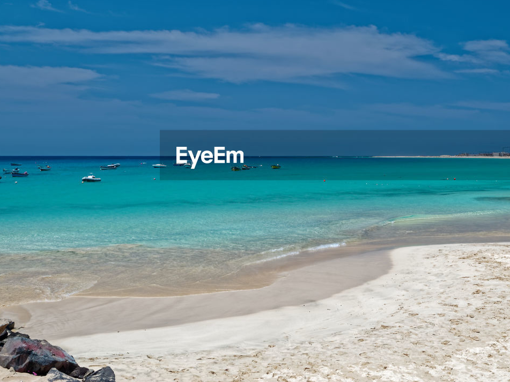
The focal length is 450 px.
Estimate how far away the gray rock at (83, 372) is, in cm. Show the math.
Edges: (70, 372), (92, 373)
True size ≈ 28.6 cm
Size in the image = √((92 - 70)² + (373 - 372)²) = 22 px
Depth = focal length · true size / size in the image = 450 · 28.6 / 22 = 585.0 cm
